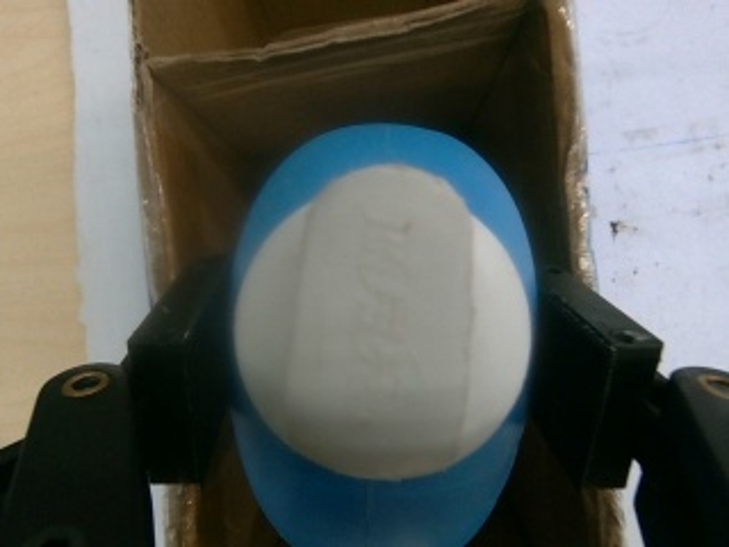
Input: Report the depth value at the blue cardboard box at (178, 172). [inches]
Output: 5.0 in
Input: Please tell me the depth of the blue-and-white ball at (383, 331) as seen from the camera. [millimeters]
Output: 68 mm
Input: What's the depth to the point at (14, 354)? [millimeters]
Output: 302 mm
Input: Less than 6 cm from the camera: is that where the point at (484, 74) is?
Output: nope
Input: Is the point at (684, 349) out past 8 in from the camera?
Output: yep
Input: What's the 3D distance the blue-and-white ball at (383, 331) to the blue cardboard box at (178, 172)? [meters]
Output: 0.086 m
